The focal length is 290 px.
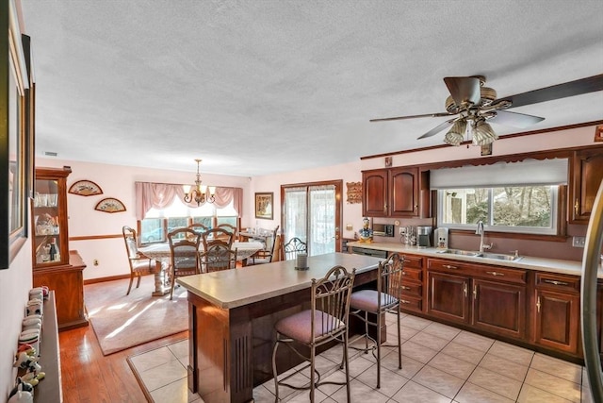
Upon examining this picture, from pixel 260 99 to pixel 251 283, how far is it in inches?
55.6

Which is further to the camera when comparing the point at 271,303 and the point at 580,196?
the point at 580,196

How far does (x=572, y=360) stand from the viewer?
2.68 meters

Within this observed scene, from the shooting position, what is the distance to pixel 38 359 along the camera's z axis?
1.32m

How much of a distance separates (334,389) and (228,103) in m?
2.45

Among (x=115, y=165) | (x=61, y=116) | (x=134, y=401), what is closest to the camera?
(x=134, y=401)

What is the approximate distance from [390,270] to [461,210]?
2.09 metres

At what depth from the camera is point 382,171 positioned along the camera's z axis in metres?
4.44

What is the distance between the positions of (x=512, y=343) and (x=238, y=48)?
3746mm

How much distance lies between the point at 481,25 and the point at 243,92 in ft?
4.79

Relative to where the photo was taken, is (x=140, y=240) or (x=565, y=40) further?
(x=140, y=240)

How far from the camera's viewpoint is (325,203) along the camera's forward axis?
575cm

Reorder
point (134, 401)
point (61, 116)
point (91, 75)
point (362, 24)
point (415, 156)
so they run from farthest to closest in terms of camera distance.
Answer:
1. point (415, 156)
2. point (61, 116)
3. point (134, 401)
4. point (91, 75)
5. point (362, 24)

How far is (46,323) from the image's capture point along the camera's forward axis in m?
1.75

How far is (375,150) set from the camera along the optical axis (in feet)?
14.0

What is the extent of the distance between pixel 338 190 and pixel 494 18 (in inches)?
163

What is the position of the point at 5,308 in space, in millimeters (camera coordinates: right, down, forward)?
(-1083, 389, 1049)

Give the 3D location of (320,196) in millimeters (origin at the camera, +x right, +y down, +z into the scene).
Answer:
(393, -96, 5840)

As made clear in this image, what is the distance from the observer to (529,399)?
219cm

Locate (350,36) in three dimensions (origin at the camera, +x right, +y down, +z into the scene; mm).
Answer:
(238, -809, 1408)

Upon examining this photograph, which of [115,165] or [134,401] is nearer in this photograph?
[134,401]

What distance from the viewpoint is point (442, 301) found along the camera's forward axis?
3486mm

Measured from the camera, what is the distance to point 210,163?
5.30 m
